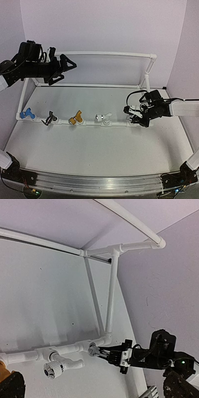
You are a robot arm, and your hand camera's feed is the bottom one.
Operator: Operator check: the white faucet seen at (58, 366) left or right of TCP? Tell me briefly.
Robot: The white faucet seen at (58, 366)? left.
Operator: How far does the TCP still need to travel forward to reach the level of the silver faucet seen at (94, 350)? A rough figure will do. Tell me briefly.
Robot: 32 cm more.
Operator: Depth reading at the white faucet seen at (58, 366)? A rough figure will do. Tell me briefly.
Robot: About 34 cm from the camera.
